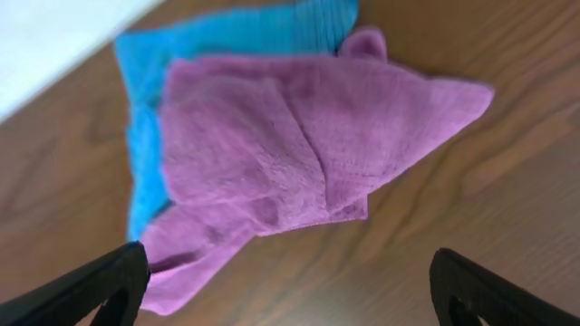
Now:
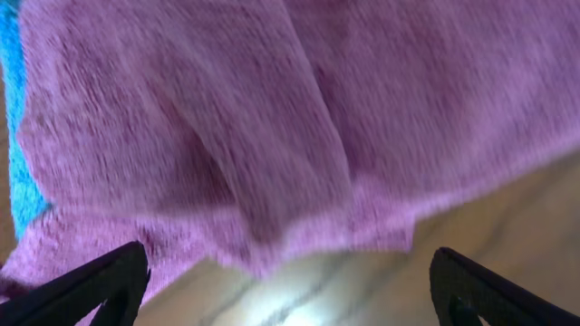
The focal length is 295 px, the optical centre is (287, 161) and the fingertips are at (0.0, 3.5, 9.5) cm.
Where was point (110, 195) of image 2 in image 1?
[208, 190]
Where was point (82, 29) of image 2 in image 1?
[196, 117]
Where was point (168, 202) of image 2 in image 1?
[236, 191]
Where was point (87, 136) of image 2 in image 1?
[198, 162]
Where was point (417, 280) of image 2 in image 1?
[378, 239]
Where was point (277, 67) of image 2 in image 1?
[282, 125]
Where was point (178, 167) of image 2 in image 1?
[241, 174]
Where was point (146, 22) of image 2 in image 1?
[225, 111]
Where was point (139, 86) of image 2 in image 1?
[221, 138]
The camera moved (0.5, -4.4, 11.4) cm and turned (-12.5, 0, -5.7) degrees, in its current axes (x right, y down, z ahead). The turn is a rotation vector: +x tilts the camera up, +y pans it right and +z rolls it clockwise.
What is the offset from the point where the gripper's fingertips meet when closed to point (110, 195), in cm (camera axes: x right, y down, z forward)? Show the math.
Match in image 1: (208, 190)
Lens distortion: small
Without the rotation = (208, 190) rotated by (12.5, 0, 5.7) degrees = (208, 117)
Disparity in x = 208 - 110 = 98 px
Pixels from centre = 208 - 287 = -79 px
Depth = (focal length · move right - pixels from centre · move ahead) / disparity = (295 · 0.5 - (-79) · 11.4) / 98 = (147.5 - (-900.6)) / 98 = 1048.1 / 98 = 10.7 cm
Right of the camera = (x - centre x) · depth / focal length = (110 - 287) · 10.7 / 295 = -6.4 cm
Down from the camera = (y - centre y) · depth / focal length = (195 - 161) · 10.7 / 295 = 1.2 cm
Offset = (right, down, depth) - fingertips = (-6.4, 1.2, 10.7) - (0.0, 3.5, 9.5) = (-6.4, -2.3, 1.2) cm
Is that point where the fingertips would close? no
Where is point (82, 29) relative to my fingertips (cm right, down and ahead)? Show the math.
Match in image 1: (196, 117)
Lens distortion: small
Without the rotation = (196, 117) rotated by (12.5, 0, 5.7) degrees = (199, 38)
Disparity in x = 199 - 82 = 117 px
Pixels from centre = 199 - 287 = -88 px
Depth = (focal length · move right - pixels from centre · move ahead) / disparity = (295 · 0.5 - (-88) · 11.4) / 117 = (147.5 - (-1003.2)) / 117 = 1150.7 / 117 = 9.8 cm
Right of the camera = (x - centre x) · depth / focal length = (82 - 287) · 9.8 / 295 = -6.8 cm
Down from the camera = (y - centre y) · depth / focal length = (29 - 161) · 9.8 / 295 = -4.4 cm
Offset = (right, down, depth) - fingertips = (-6.8, -4.4, 9.8) - (0.0, 3.5, 9.5) = (-6.8, -7.9, 0.3) cm
Is that point where the fingertips would close? no
